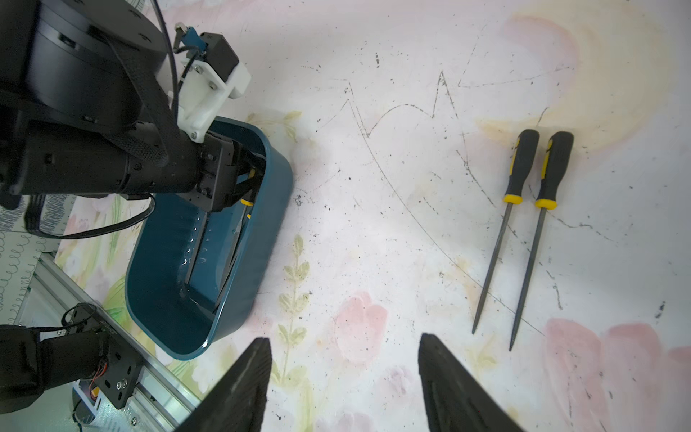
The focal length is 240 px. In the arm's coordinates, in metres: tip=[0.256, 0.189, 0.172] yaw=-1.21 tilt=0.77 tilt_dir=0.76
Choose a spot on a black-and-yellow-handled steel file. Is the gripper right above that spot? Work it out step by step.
Black-and-yellow-handled steel file: pixel (526, 143)
Going straight down, the gripper lands at: (399, 303)
Gap right in the image ≈ 0.116 m
Gap up in the image ≈ 0.130 m
Image right, in the arm's axes = (cos(yaw), sin(yaw)) = (cos(-1.21), sin(-1.21)) = (0.353, -0.936)
Image up, in the arm's axes = (-sin(yaw), cos(yaw)) = (0.936, 0.353)
Move = gap right * image right + gap up * image up = 0.116 * (0.353, -0.936) + 0.130 * (0.936, 0.353) = (0.163, -0.063) m
Goal = tip + move = (0.256, 0.189) + (0.163, -0.063) = (0.419, 0.126) m
Distance to move = sqrt(0.163^2 + (-0.063)^2) = 0.175 m
Lined up (within 0.02 m)? 0.175 >= 0.02, so no
